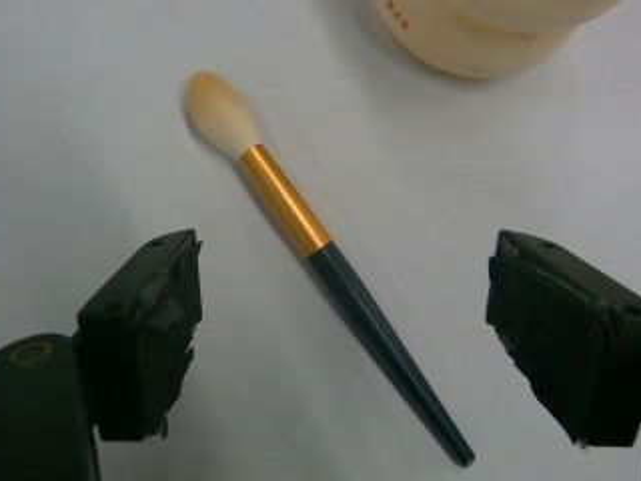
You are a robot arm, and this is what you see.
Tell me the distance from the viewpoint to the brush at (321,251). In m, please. 0.164 m from the camera.
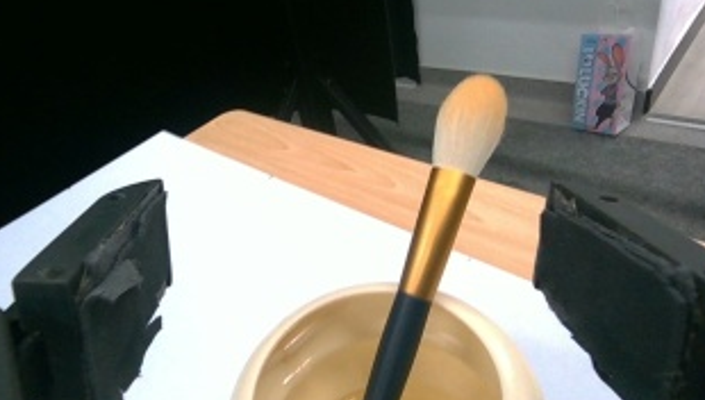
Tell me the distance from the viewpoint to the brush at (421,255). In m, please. 0.168 m from the camera.
